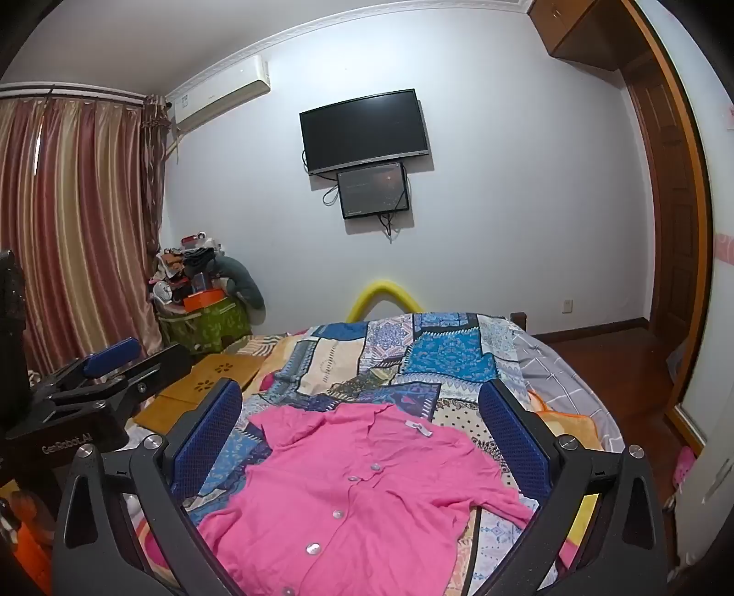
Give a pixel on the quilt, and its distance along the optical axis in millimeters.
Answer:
(436, 358), 768 millimeters

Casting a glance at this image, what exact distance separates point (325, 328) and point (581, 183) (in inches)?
71.41

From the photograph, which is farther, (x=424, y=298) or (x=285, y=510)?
(x=424, y=298)

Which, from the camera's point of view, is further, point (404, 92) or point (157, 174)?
point (157, 174)

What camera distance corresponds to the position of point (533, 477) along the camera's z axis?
0.067 meters

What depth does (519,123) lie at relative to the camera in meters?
1.282

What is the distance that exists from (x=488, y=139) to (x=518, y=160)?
22.5 cm

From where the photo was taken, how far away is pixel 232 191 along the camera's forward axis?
5.864ft

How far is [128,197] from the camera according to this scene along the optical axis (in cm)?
148.8

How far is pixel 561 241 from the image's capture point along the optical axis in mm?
1447

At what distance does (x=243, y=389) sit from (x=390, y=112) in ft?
5.260

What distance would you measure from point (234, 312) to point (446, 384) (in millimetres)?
1624

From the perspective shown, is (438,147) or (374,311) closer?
(438,147)

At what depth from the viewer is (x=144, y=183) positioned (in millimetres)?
1603

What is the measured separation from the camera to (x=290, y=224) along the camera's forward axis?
1.776 m

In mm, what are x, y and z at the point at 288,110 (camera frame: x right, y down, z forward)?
(-467, -1294, 1538)

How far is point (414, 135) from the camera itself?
140.0 centimetres

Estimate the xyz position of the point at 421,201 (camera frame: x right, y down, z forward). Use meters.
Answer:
(0.370, -0.608, 1.573)
